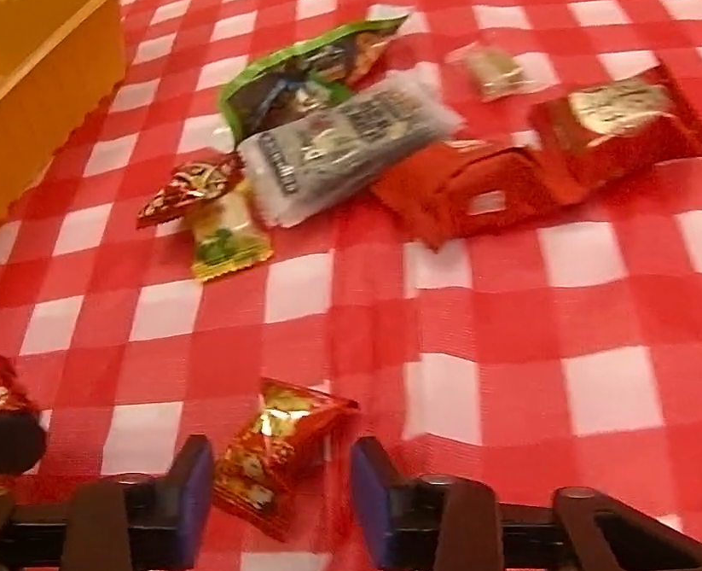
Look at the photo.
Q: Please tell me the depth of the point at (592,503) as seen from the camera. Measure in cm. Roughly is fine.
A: Close to 9 cm.
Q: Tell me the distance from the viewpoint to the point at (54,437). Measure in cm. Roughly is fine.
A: About 21 cm from the camera.
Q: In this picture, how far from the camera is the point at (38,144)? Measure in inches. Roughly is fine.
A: 12 in.
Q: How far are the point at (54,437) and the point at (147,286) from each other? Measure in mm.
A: Approximately 72 mm.
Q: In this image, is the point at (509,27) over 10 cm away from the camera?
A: Yes
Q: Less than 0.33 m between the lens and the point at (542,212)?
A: Yes
